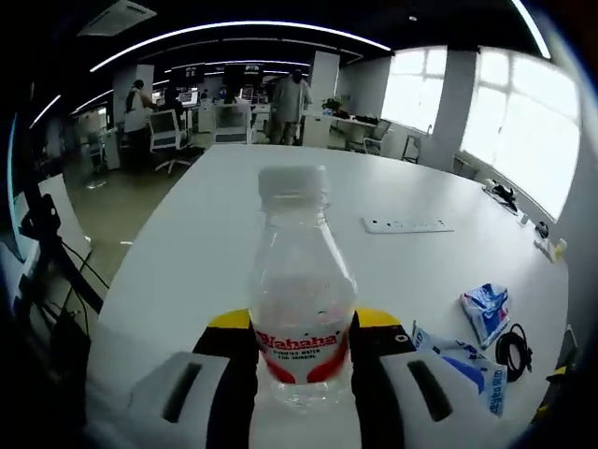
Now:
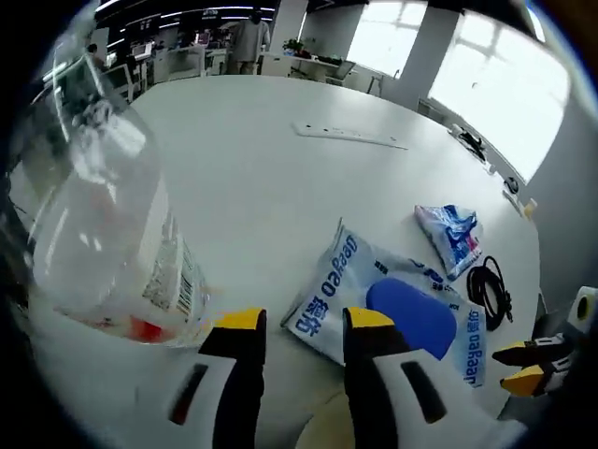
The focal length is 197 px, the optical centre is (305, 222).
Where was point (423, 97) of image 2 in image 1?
[457, 152]
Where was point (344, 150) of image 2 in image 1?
[405, 245]
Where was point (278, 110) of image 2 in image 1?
[345, 200]
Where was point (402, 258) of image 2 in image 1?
[450, 341]
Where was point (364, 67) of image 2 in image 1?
[398, 124]
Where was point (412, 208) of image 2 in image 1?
[458, 295]
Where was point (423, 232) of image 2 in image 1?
[466, 315]
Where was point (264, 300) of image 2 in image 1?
hidden
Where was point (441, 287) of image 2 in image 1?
[475, 357]
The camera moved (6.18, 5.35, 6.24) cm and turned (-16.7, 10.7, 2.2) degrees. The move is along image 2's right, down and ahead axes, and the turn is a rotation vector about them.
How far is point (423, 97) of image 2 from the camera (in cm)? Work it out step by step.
Same point in image 1: (457, 152)
Lens distortion: too large to triangulate
Depth ≈ 203.6 cm
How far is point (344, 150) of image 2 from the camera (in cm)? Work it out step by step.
Same point in image 1: (405, 245)
Lens distortion: too large to triangulate
Depth ≈ 31.1 cm
